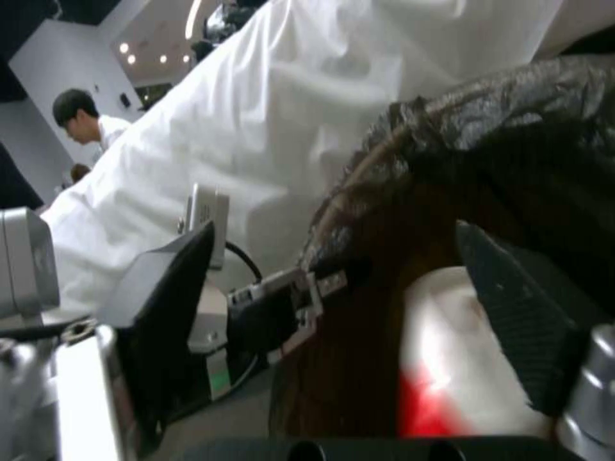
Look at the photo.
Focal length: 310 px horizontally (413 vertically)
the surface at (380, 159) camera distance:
0.239 m
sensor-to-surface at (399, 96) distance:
0.352 m
